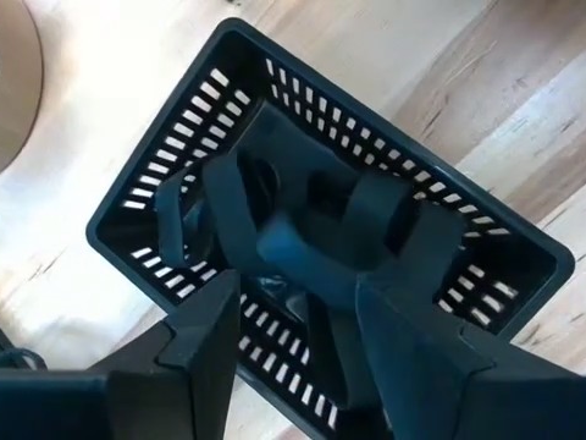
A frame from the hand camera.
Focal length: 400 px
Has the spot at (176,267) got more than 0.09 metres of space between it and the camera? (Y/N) Y
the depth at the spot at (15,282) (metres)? 0.237 metres
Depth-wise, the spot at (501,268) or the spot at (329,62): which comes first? the spot at (501,268)
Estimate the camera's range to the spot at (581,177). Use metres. 0.187 metres
